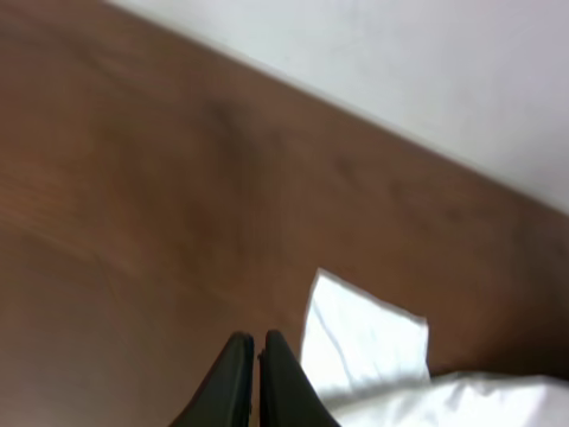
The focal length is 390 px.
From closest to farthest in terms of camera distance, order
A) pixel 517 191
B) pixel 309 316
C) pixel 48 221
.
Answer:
pixel 48 221 → pixel 309 316 → pixel 517 191

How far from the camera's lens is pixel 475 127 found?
1.981ft

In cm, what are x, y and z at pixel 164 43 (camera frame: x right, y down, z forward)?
(-17.4, -24.5, 54.1)

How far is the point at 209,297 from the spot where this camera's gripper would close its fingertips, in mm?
362

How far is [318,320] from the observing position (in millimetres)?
484

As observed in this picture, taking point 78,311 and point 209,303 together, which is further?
point 209,303

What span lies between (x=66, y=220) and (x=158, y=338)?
0.547ft

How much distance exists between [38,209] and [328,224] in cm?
36.0

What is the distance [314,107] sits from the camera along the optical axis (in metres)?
0.60

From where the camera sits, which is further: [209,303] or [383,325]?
[383,325]

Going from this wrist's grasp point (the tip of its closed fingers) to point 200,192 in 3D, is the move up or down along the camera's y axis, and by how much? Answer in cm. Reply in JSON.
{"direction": "up", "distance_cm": 6.0}

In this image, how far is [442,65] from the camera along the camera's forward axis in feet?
1.71

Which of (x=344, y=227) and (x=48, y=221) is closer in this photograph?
(x=48, y=221)

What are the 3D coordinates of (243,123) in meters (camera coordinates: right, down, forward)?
(-0.059, -0.127, 0.543)

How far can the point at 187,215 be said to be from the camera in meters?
0.47

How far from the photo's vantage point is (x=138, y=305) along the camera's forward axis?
16.12 inches

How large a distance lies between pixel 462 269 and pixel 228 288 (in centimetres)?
36.5

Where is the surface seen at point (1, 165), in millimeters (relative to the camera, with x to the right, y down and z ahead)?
(-316, -54, 402)

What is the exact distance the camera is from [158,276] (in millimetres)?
428

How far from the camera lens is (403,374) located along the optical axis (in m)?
0.50

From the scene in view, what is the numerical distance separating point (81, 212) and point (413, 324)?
0.45m

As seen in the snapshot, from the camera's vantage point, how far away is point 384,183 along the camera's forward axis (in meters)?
0.60

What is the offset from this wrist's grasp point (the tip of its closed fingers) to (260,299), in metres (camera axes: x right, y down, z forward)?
(-0.021, 0.070, 0.371)

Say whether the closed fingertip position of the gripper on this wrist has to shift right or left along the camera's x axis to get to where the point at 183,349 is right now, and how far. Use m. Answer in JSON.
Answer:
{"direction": "left", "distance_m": 0.102}

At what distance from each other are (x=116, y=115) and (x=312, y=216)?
0.29 metres

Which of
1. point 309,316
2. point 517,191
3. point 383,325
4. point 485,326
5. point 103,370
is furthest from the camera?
point 517,191

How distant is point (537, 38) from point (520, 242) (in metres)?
0.34
